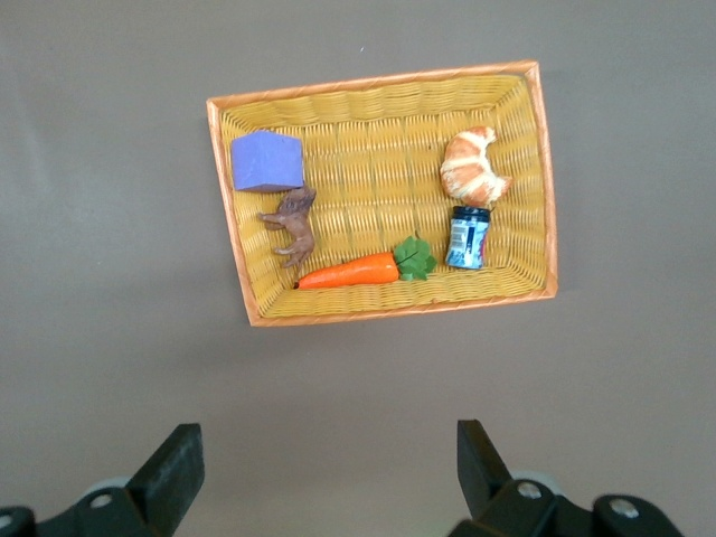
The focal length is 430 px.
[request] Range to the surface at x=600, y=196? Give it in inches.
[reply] That's 22.6 in.
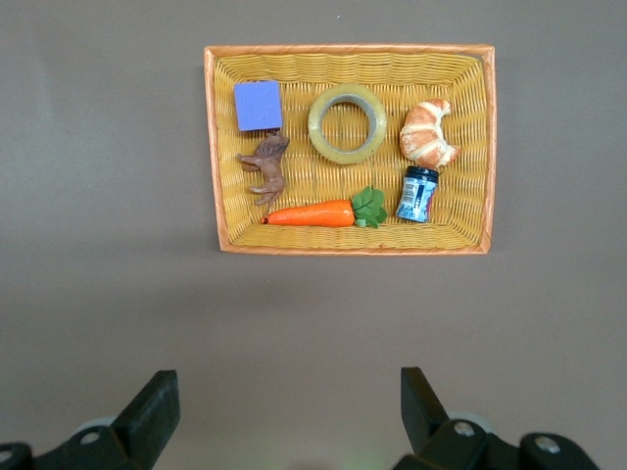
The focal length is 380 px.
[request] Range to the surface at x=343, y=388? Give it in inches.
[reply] That's 24.8 in.
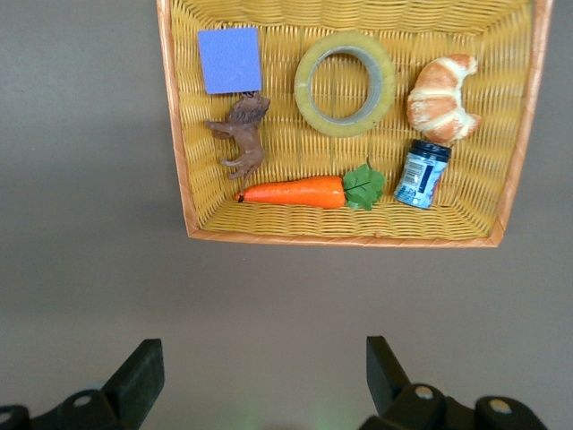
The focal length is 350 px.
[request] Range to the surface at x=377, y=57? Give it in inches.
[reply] That's 14.5 in.
